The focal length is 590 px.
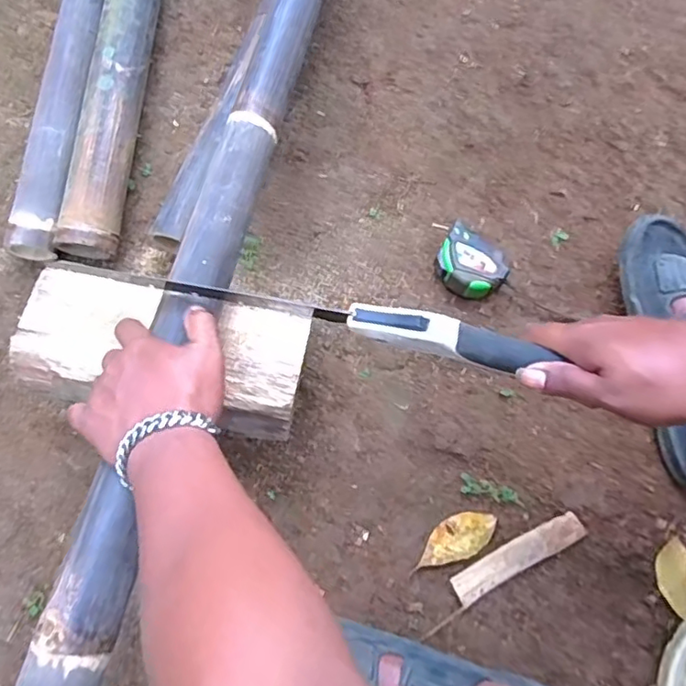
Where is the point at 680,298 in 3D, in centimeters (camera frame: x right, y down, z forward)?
(34.0, -5.1, 64.3)

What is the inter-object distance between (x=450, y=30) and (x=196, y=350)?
61.4cm

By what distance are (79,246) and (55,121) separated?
0.166 meters

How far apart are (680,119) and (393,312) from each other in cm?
59.7

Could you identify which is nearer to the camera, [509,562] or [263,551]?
[263,551]

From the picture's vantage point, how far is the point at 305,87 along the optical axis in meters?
0.744

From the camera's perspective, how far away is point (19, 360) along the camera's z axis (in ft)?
1.692

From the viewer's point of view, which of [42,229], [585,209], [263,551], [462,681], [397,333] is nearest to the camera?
[263,551]

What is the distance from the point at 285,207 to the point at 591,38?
0.490m

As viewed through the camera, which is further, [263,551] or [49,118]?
[49,118]

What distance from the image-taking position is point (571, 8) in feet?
2.644

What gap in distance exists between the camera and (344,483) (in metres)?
0.652

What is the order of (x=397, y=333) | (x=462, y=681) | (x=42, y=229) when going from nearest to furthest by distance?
(x=397, y=333) < (x=462, y=681) < (x=42, y=229)

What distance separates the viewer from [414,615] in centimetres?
63.1

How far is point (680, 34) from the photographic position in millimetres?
820

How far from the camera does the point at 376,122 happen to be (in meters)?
0.746

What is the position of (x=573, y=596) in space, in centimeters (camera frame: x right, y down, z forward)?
(22.2, 24.2, 65.1)

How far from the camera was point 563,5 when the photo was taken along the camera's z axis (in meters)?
0.808

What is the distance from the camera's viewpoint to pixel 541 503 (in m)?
0.669

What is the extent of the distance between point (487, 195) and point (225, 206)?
1.203 feet

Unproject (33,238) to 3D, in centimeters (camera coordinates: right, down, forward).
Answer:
(-34.7, -11.7, 61.7)

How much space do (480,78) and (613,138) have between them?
0.184 meters

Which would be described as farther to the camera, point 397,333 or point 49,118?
point 49,118
